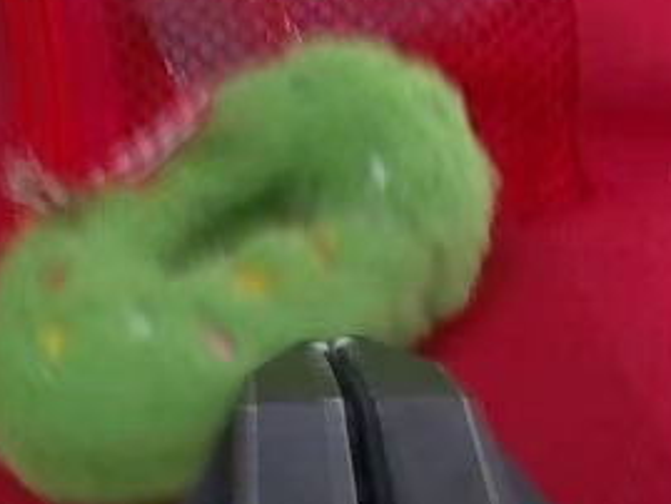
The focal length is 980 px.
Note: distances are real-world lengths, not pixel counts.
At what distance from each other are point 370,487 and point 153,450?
0.124 feet

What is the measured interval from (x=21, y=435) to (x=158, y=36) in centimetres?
7.3

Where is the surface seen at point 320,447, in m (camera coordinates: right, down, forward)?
(-0.001, 0.014, 0.068)

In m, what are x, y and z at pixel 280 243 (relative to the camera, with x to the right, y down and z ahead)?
(-0.006, -0.001, 0.112)

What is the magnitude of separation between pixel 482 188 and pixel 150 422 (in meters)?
0.051

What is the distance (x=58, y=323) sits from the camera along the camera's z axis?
101 mm

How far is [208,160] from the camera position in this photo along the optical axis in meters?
0.119

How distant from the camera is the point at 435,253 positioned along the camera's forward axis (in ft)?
0.379

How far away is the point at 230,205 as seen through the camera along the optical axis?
0.384 ft

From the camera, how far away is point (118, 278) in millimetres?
106

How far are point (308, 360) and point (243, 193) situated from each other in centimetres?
3.9

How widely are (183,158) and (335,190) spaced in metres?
0.019

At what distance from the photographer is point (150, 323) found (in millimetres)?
102

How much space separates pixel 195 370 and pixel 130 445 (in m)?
0.010

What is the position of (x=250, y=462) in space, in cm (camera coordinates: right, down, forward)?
(-0.6, 1.5, 6.6)

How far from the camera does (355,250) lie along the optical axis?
0.112 meters

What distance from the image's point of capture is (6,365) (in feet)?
0.329

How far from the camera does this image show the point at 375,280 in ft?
0.365
